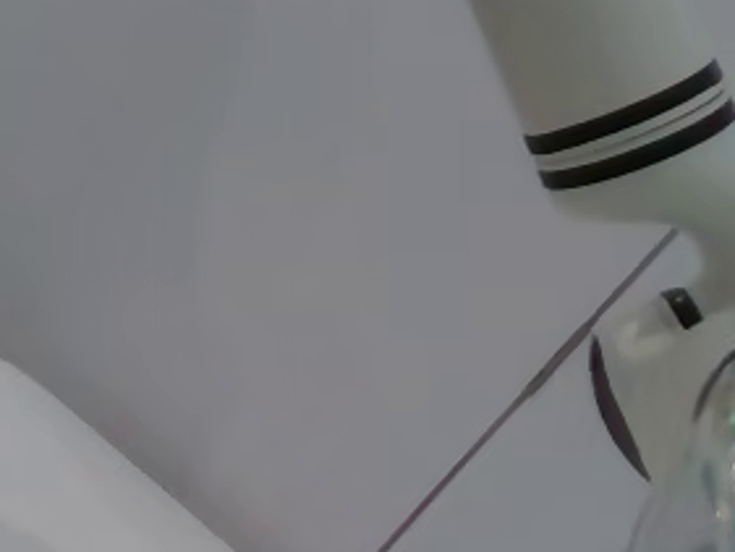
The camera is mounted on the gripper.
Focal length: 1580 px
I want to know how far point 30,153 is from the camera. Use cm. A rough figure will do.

Roughly 77 centimetres

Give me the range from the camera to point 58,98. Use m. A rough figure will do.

Roughly 0.76 metres

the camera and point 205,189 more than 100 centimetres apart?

No

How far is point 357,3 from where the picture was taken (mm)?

Roughly 753 millimetres

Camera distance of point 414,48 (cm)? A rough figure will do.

Roughly 76 centimetres

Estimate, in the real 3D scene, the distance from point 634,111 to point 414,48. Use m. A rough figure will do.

Roughly 0.33 metres

